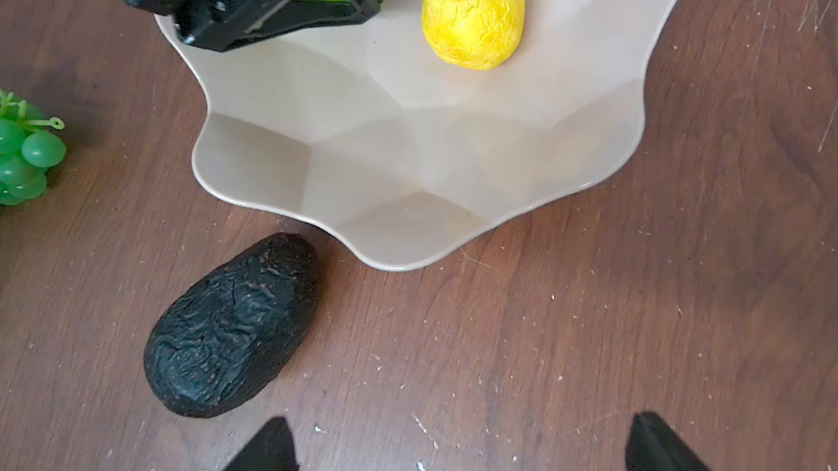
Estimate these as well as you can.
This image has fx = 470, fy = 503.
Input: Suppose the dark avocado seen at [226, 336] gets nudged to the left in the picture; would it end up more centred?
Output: no
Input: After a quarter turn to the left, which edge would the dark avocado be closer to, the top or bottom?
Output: bottom
